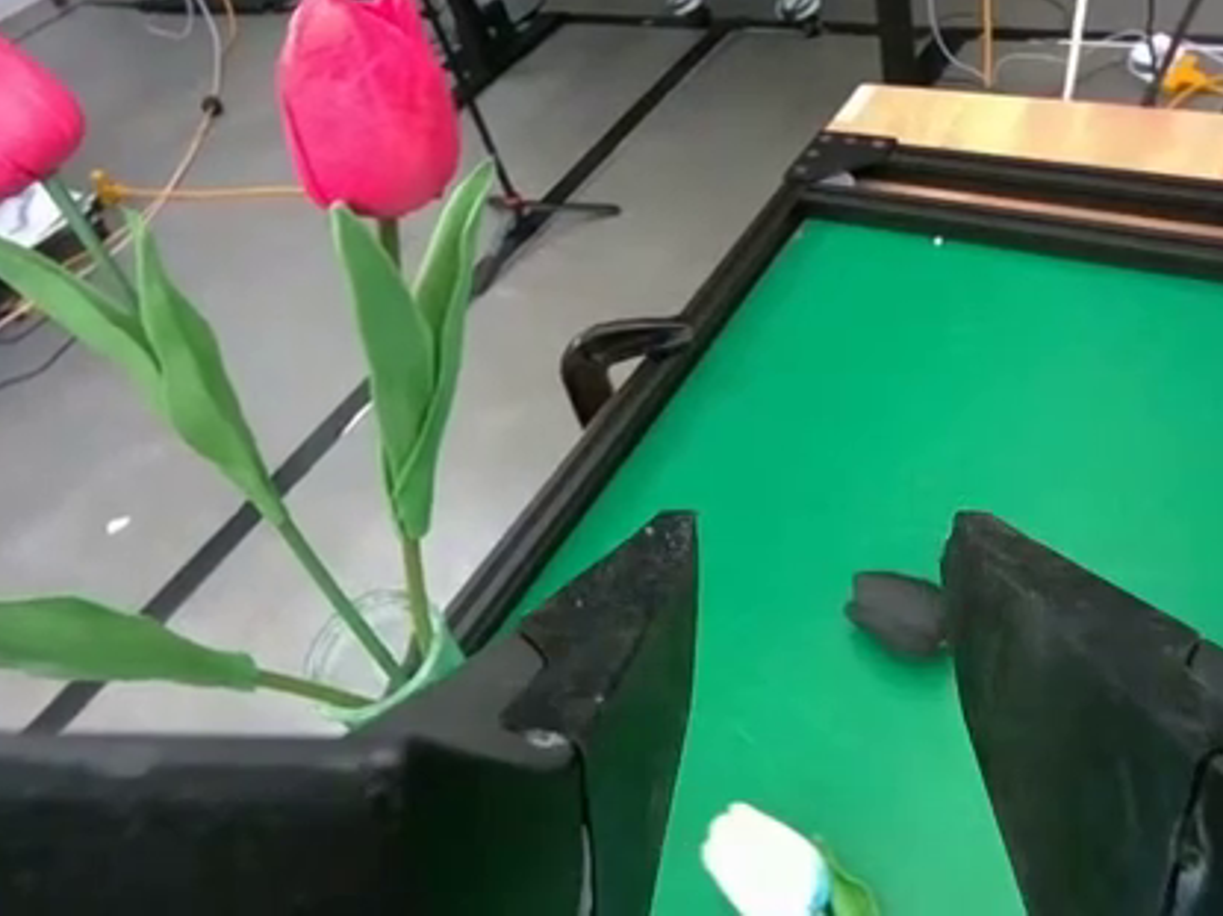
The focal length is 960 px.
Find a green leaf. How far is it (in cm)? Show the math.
Position in the image: (66, 637)
Edges: (65, 679), (69, 599)
Size in the image = √((69 - 65)² + (679 - 599)²) = 80 px
Physical size ≈ 1.8 cm
Distance = focal length · physical size / size in the image = 960 · 1.8 / 80 = 21.6 cm
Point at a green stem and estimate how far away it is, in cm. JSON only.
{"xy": [51, 184], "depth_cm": 25.6}
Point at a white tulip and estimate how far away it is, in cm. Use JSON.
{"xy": [764, 861], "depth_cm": 34.8}
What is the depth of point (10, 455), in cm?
234.7
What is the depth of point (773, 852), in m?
0.350
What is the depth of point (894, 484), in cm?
49.6
